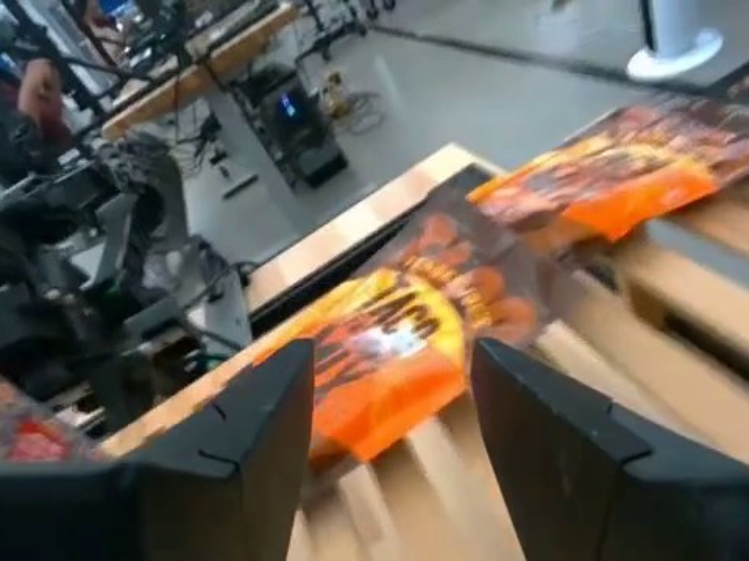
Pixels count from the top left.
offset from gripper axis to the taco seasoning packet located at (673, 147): right 11.8 cm, up 3.4 cm
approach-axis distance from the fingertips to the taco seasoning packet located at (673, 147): 10.9 cm
